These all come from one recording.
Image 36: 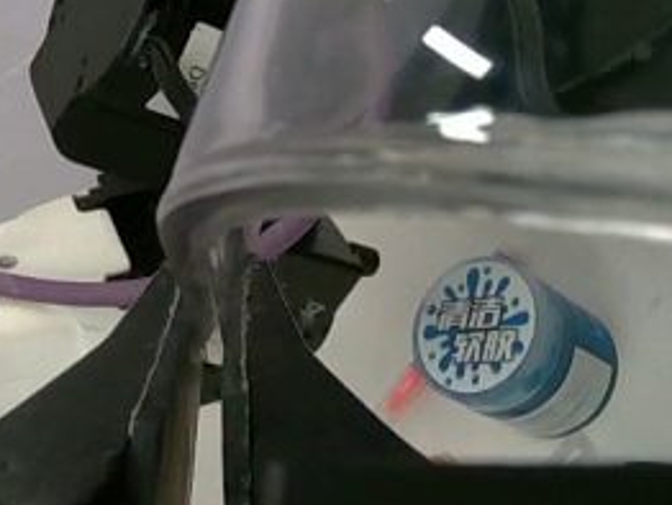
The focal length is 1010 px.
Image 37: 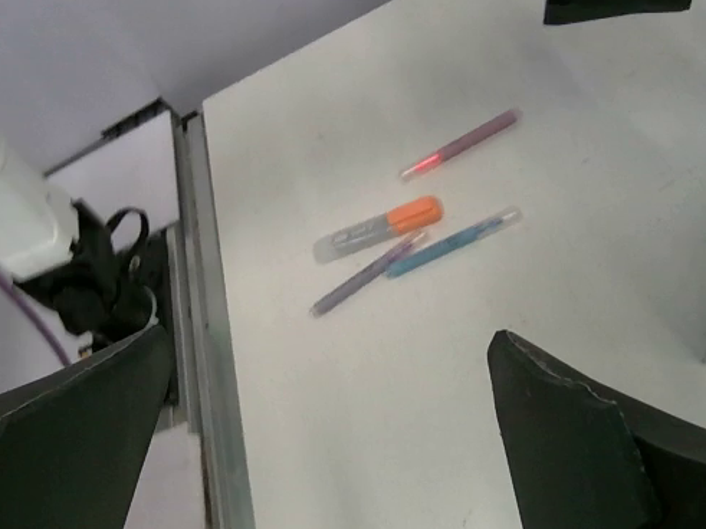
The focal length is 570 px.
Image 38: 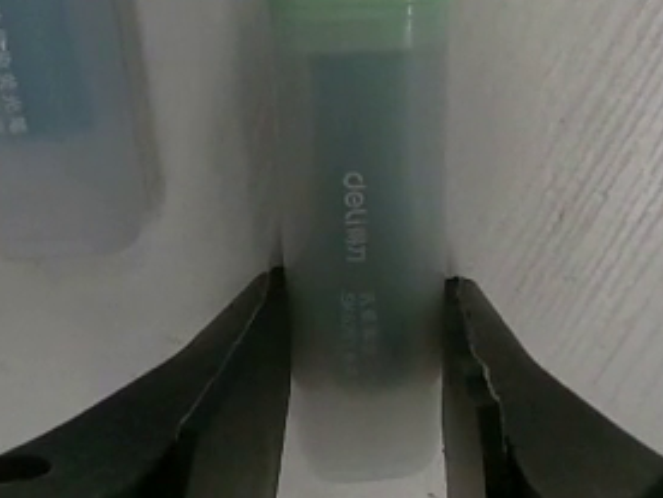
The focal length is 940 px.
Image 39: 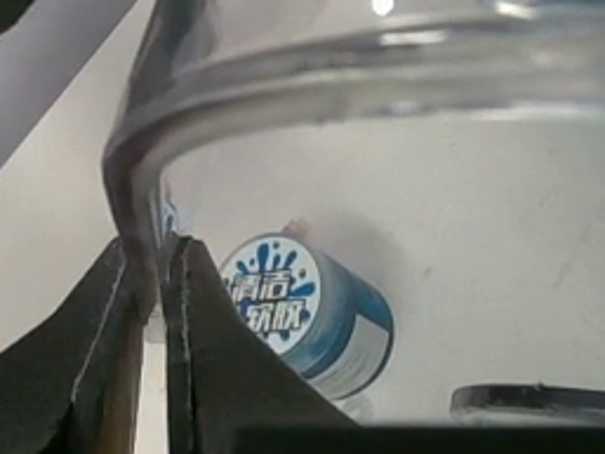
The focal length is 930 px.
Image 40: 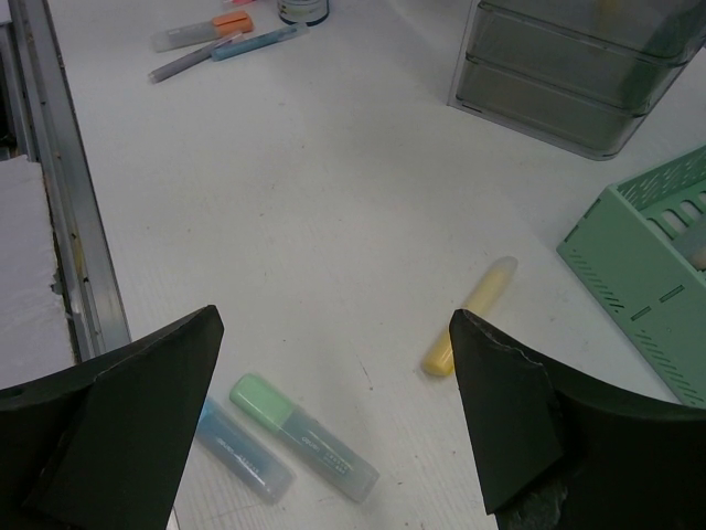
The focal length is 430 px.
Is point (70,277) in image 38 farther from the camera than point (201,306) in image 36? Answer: yes
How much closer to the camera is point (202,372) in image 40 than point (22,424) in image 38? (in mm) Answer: 30 mm
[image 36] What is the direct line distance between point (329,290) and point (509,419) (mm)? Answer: 154 mm
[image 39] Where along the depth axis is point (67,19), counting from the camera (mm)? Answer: 666 mm
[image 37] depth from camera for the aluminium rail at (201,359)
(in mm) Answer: 523 mm
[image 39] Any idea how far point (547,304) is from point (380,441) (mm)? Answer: 408 mm
